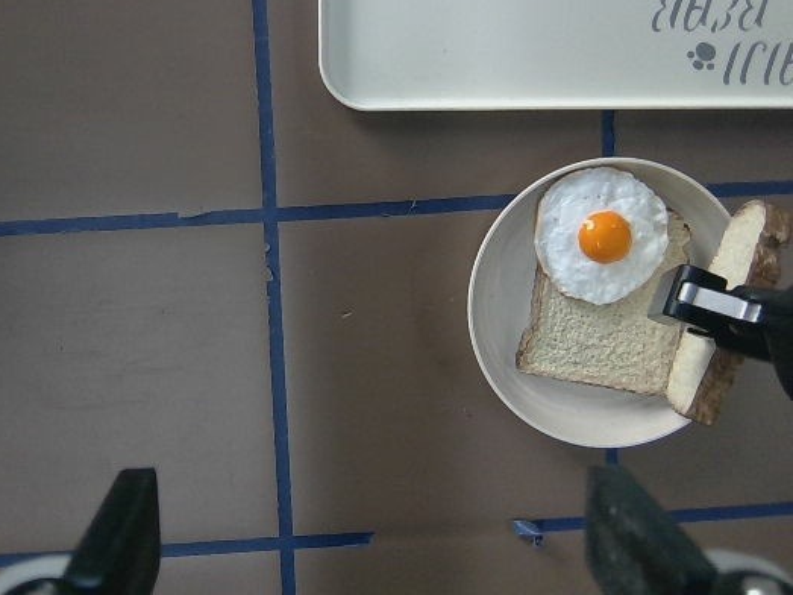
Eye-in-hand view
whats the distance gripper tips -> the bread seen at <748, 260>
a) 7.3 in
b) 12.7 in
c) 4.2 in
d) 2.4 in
b
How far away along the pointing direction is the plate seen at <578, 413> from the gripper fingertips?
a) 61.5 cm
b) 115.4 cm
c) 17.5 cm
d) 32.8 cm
d
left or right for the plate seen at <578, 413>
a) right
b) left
a
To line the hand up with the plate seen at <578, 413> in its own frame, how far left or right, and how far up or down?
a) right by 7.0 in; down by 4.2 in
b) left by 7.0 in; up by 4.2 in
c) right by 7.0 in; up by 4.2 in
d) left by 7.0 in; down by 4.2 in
a
